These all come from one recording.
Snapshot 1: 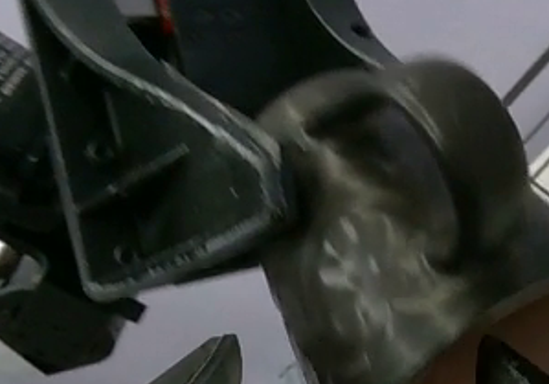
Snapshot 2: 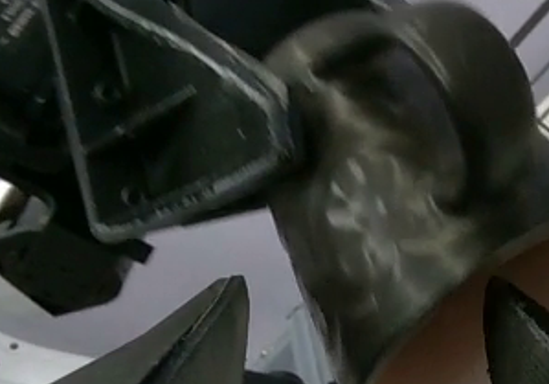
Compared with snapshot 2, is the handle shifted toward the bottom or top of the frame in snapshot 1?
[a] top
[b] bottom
[b] bottom
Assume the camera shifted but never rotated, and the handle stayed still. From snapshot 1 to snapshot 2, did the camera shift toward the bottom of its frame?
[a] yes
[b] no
[a] yes
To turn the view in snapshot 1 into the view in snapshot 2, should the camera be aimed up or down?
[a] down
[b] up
[a] down
